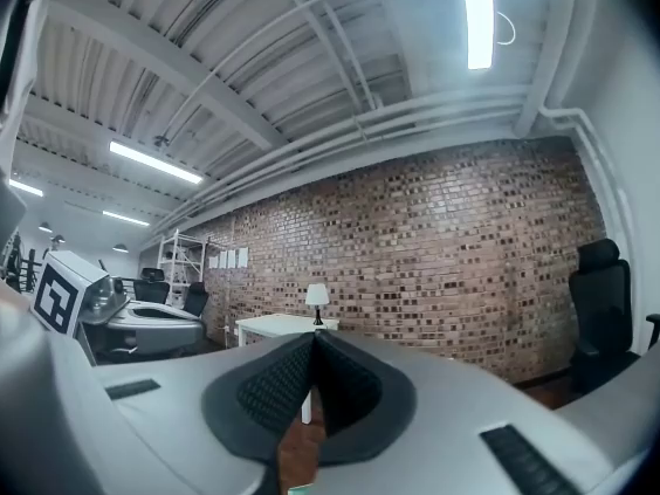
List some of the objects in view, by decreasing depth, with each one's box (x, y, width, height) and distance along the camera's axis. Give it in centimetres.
white metal shelf: [157, 229, 50, 78]; 295.3 cm
black office chair: [184, 282, 25, 35]; 204.0 cm
white table lamp: [305, 283, 25, 43]; 147.2 cm

